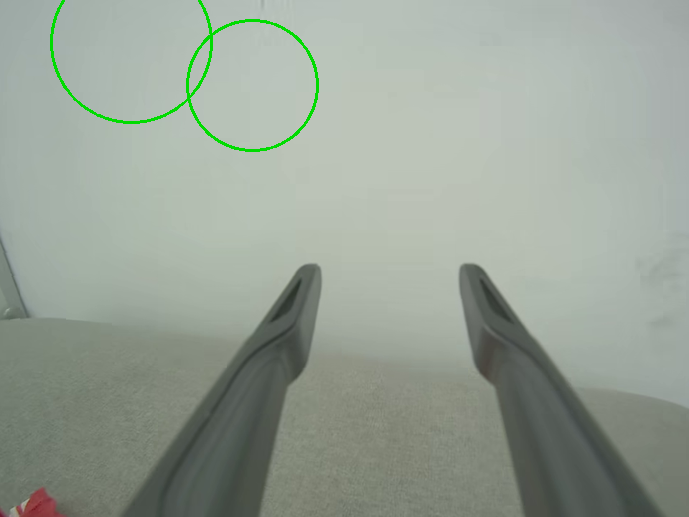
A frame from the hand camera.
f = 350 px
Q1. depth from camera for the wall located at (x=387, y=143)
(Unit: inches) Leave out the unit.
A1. 21.8

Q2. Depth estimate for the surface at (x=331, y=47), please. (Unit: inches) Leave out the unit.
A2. 21.2

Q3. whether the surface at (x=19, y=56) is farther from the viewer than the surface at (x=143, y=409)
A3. Yes

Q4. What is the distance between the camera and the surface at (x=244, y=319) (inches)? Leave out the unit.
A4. 29.6

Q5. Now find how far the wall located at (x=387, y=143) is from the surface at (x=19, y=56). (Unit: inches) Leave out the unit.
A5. 30.4

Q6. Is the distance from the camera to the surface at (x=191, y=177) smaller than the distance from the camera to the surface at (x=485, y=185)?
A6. No

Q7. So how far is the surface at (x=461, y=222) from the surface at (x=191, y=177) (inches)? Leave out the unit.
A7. 19.7

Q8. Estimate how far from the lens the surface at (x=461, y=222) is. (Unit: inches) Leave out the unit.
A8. 21.9

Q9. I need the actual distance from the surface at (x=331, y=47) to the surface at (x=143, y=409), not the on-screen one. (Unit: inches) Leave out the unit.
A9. 21.4

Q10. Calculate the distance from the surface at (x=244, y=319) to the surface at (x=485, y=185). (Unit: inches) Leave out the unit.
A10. 21.1

